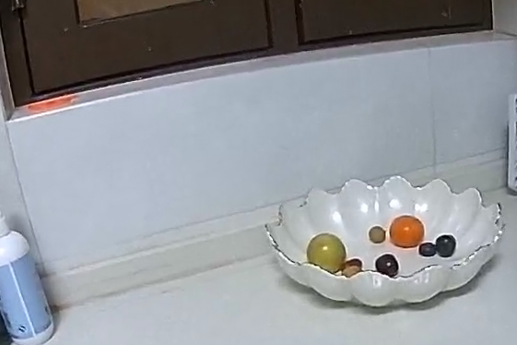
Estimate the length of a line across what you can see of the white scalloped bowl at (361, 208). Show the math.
Actual size ≈ 27.0 cm
Opposite edges: (276, 252), (502, 230)
Apparent size = √((502 - 276)² + (252 - 230)²) = 227 px
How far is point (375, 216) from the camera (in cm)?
78.0
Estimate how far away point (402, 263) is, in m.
0.69
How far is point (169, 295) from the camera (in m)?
0.68
